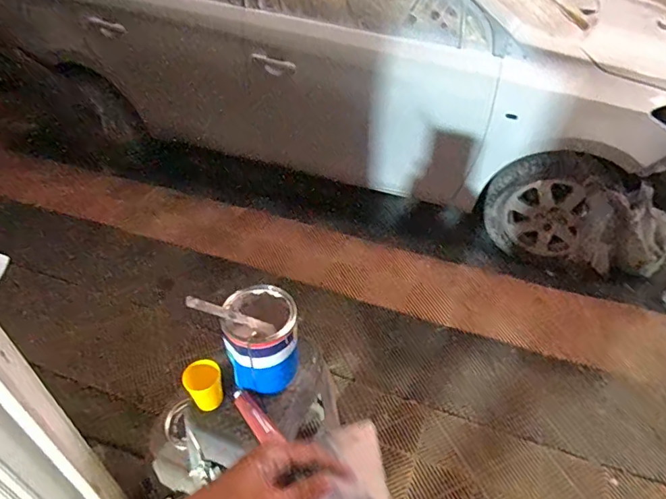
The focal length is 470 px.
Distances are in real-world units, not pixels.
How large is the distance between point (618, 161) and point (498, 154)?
1.543 ft

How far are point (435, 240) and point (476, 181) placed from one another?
383 millimetres

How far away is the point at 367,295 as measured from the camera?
233.5cm

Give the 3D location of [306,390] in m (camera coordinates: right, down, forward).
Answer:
(-0.065, 0.349, 1.164)

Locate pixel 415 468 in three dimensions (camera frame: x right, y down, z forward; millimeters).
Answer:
(283, 747, 1607)

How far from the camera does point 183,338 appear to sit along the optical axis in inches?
75.93

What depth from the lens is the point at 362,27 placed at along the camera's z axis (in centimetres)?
207.7

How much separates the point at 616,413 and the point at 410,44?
171.1 cm

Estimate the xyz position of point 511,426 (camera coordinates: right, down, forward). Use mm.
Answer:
(645, 642, 1706)

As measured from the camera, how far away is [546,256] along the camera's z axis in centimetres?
230.2

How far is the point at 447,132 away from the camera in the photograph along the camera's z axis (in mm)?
2142

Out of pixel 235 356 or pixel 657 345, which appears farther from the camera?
pixel 657 345

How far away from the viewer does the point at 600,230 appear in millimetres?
2143

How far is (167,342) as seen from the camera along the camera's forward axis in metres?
1.92

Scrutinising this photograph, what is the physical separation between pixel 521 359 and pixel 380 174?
1.09 meters

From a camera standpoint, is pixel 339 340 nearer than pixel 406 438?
No

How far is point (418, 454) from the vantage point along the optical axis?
1649mm

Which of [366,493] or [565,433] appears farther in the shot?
[565,433]

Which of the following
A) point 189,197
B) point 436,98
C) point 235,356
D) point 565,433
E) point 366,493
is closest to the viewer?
point 366,493

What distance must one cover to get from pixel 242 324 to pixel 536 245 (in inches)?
67.83

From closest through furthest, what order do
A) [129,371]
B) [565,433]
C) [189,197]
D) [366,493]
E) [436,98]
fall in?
1. [366,493]
2. [565,433]
3. [129,371]
4. [436,98]
5. [189,197]

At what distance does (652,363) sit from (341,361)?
128.2 cm

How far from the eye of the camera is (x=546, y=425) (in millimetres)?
1721
